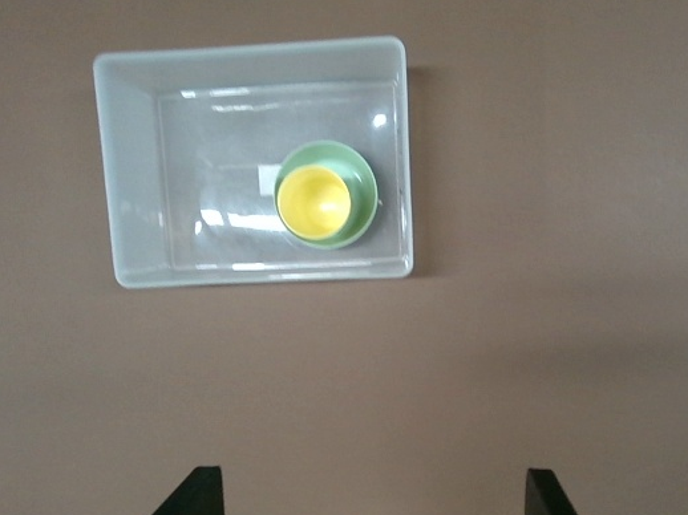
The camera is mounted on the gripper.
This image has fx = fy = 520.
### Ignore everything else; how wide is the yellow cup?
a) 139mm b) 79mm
b)

